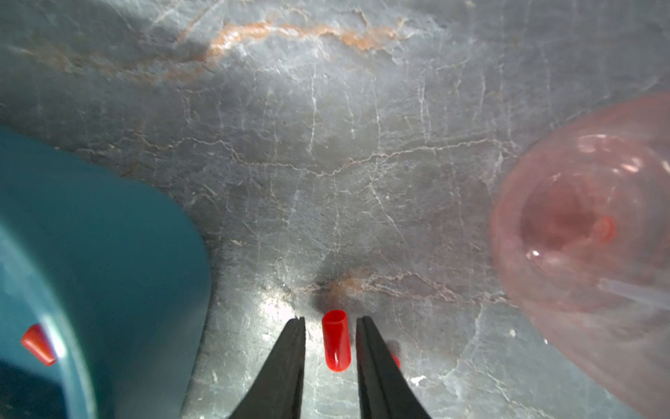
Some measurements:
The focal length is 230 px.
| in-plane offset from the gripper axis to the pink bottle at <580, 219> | right: 10 cm, then up: 4 cm |
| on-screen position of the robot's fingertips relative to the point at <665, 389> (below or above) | above |
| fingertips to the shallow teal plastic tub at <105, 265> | 8 cm |
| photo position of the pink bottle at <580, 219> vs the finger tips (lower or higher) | higher |
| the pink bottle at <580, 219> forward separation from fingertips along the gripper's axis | 2 cm |
